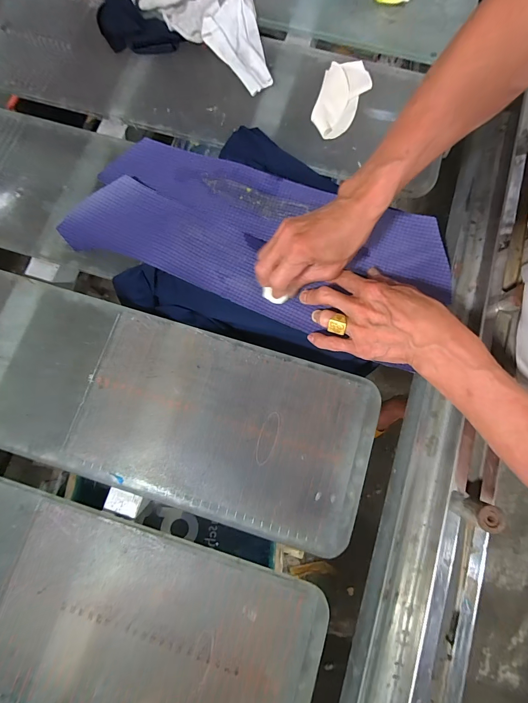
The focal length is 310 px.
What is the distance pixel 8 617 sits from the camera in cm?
30.9

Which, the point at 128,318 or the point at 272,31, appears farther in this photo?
the point at 272,31

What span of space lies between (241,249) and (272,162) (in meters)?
0.134

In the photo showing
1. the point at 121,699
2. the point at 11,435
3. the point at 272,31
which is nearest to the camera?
the point at 121,699

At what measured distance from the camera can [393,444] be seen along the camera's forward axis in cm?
108.7

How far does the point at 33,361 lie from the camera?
36.8cm

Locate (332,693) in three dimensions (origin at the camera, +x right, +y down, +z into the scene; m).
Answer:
(0.187, 0.931, 0.857)

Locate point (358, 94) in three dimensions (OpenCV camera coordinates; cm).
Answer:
(12.8, -34.8, 42.6)

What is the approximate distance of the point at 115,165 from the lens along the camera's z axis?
1.338 ft

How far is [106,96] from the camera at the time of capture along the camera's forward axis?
0.439m

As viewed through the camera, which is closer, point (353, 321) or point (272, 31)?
point (353, 321)

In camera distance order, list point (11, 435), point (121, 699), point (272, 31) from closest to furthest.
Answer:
point (121, 699) < point (11, 435) < point (272, 31)

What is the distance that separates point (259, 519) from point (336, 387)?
164 millimetres

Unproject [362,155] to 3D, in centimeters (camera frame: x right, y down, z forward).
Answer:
(13.0, -25.8, 41.3)

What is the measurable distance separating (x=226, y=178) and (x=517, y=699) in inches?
62.19

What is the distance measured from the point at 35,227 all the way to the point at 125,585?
433 millimetres

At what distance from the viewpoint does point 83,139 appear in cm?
43.1

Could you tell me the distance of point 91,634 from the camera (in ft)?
1.003

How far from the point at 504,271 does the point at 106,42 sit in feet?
2.077

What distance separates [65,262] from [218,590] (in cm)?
41.5

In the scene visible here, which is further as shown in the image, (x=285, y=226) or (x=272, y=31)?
(x=272, y=31)

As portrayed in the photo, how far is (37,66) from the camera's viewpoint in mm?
454

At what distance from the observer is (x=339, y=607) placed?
978 mm
